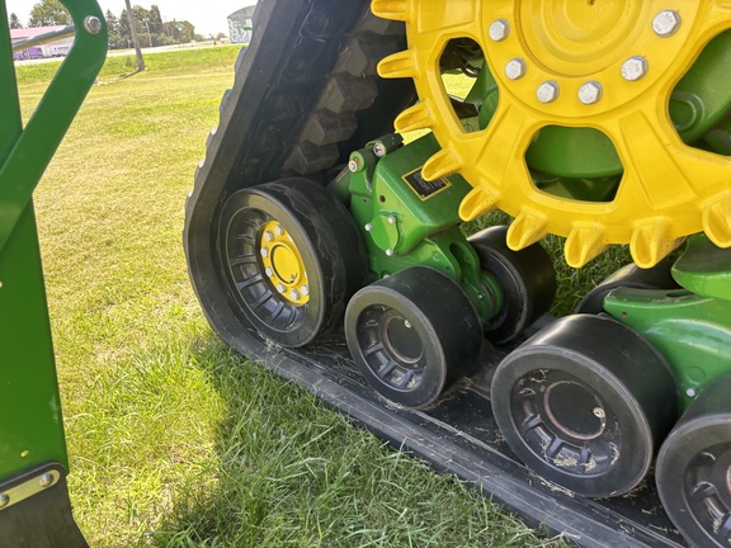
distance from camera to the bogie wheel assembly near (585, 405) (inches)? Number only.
85.4

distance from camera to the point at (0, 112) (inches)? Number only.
74.5

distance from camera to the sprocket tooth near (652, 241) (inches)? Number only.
76.5

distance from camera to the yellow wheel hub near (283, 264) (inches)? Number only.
108.0

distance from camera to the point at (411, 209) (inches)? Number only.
98.5

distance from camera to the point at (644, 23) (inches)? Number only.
71.8

